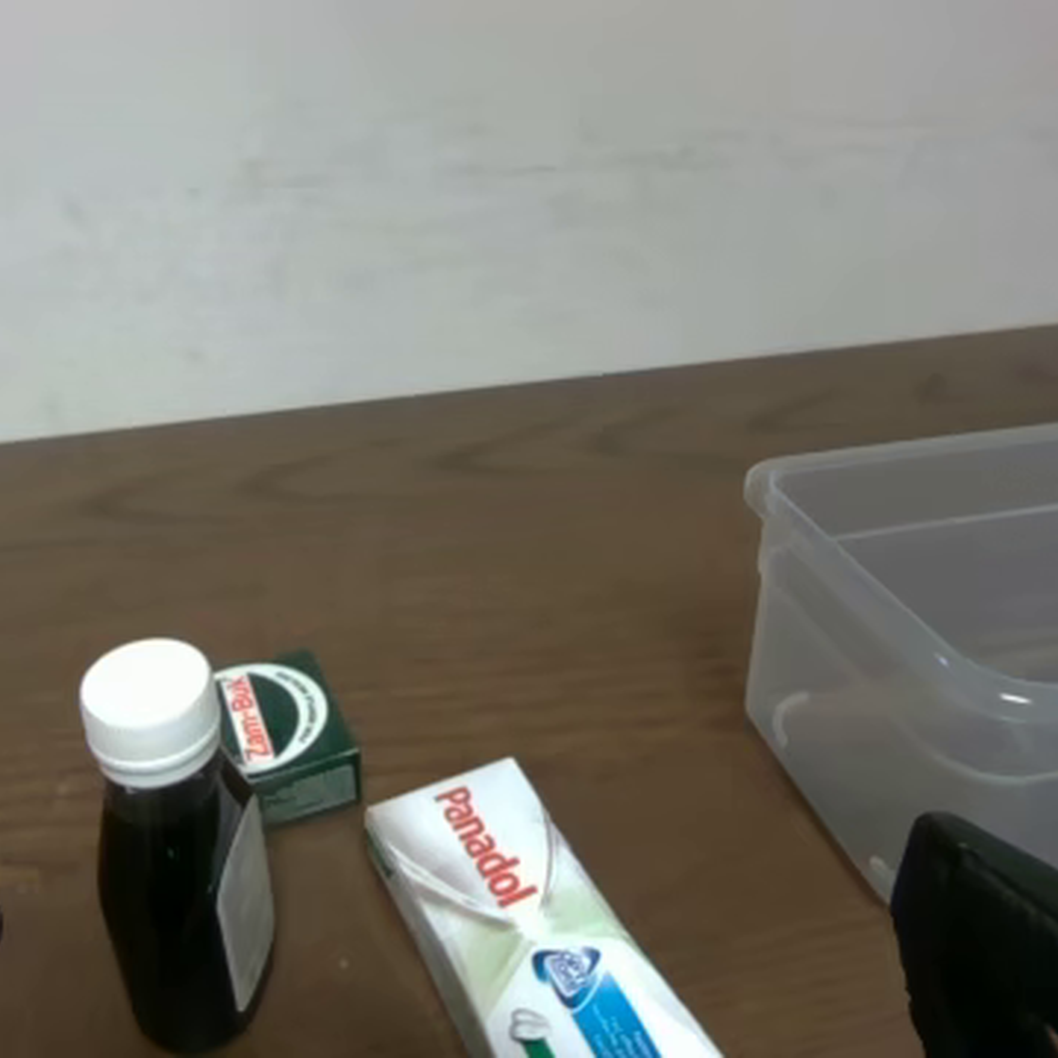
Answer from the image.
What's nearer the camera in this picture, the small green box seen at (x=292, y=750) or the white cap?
The white cap.

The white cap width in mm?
About 28 millimetres.

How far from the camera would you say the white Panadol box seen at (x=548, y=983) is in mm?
About 233 millimetres.

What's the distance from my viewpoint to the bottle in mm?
About 219 millimetres.

